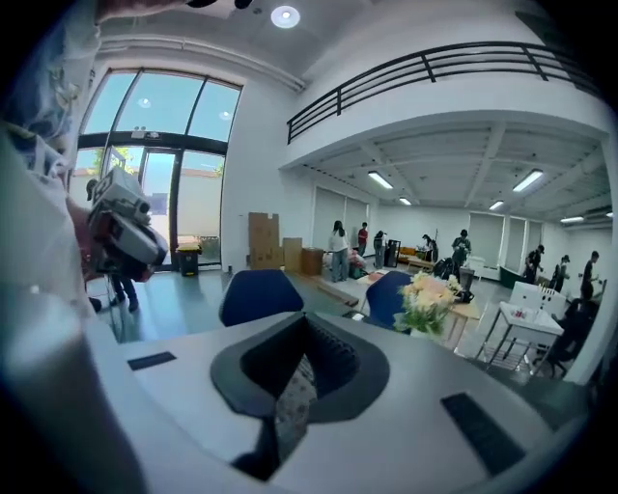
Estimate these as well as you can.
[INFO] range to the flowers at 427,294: 27.3 centimeters.
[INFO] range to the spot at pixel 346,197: 500.9 centimeters.
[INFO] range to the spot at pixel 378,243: 456.4 centimeters.
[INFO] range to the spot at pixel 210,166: 253.0 centimeters.
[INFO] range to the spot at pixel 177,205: 224.5 centimeters.
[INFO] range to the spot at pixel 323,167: 362.5 centimeters.
